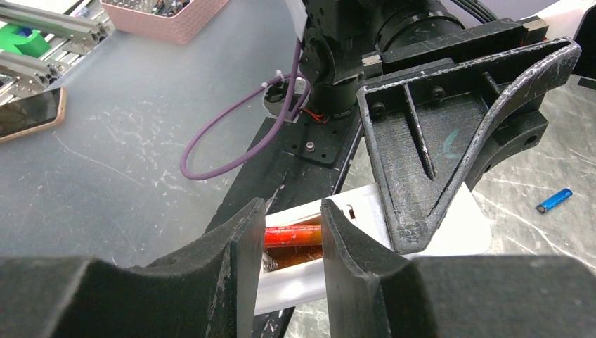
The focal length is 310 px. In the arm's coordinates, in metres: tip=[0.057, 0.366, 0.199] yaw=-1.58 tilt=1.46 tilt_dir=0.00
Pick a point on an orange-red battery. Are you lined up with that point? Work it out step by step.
Orange-red battery: at (292, 235)
Going straight down, the gripper lands at: (293, 216)
Gap right in the image ≈ 0.001 m
Gap up in the image ≈ -0.013 m
Image right, in the arm's axes = (cos(yaw), sin(yaw)) = (cos(-1.58), sin(-1.58)) = (-0.009, -1.000)
Image up, in the arm's axes = (-sin(yaw), cos(yaw)) = (1.000, -0.009)
Move = gap right × image right + gap up × image up = 0.001 × (-0.009, -1.000) + (-0.013) × (1.000, -0.009) = (-0.013, -0.001) m
New position = tip + move = (0.057, 0.366) + (-0.013, -0.001) = (0.044, 0.365) m
Distance to move = √((-0.013)² + (-0.001)²) = 0.013 m
Lined up (within 0.02 m)? 0.013 < 0.02, so yes
